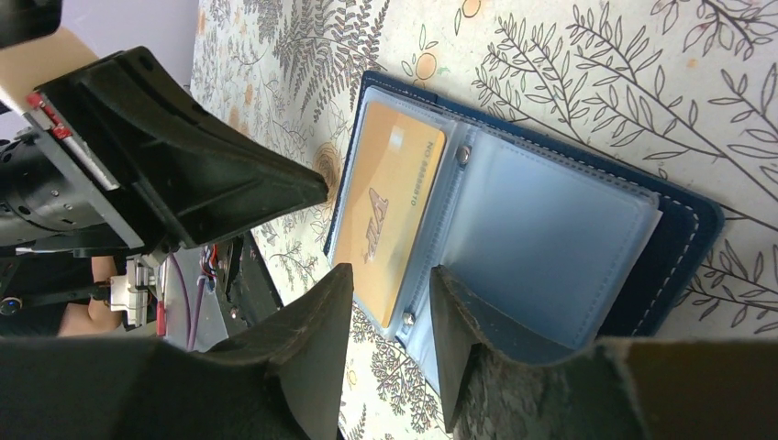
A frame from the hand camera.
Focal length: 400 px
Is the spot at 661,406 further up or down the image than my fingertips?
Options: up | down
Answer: down
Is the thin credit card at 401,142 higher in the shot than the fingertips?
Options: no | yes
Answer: yes
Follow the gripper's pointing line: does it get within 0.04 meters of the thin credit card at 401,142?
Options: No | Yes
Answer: Yes
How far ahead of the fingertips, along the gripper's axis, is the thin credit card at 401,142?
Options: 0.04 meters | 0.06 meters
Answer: 0.04 meters
